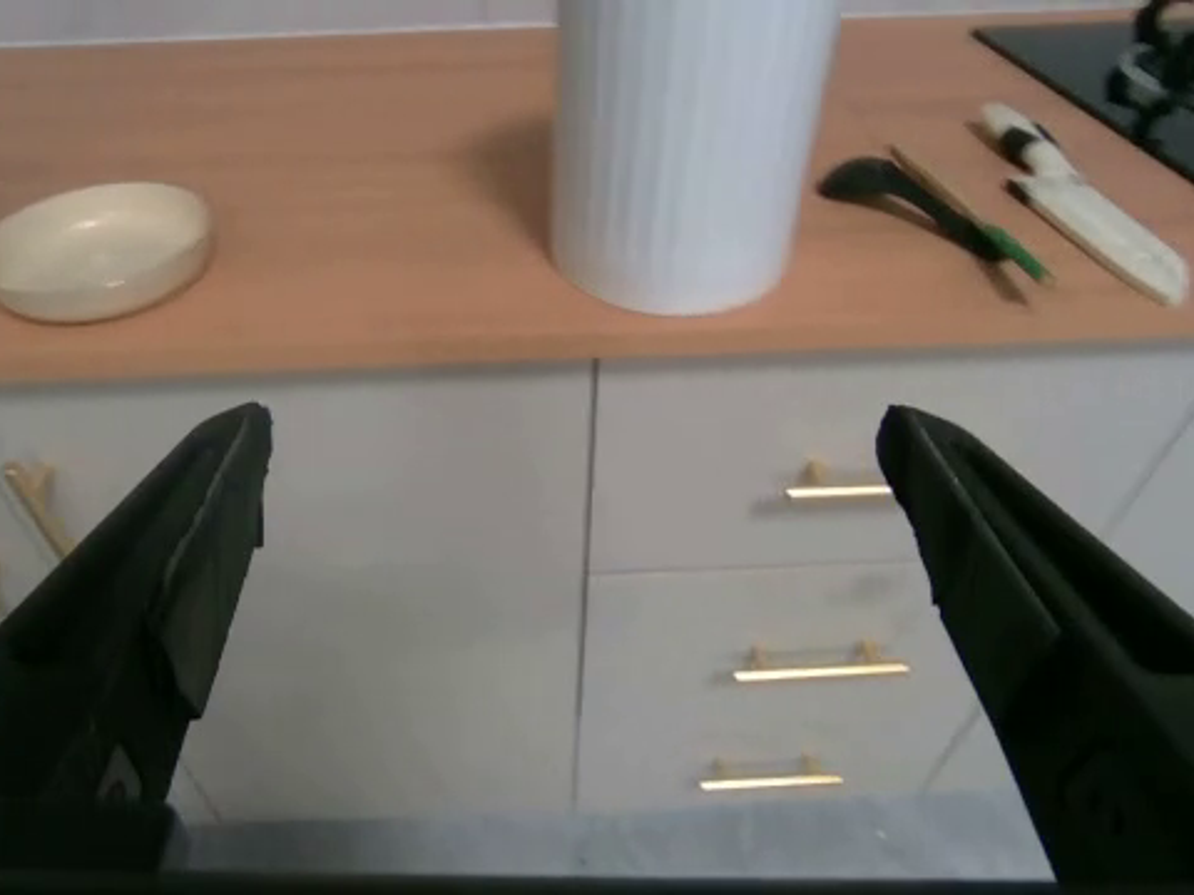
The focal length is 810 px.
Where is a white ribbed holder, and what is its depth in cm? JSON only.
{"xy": [695, 137], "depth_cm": 34.1}
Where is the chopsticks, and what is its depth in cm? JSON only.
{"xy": [1011, 249], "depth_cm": 42.2}
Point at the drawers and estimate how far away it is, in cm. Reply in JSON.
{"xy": [822, 672], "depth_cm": 62.4}
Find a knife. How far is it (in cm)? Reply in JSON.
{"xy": [1080, 212], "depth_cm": 45.8}
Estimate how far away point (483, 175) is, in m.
0.517
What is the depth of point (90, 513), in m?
0.490
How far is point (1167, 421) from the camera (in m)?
0.473
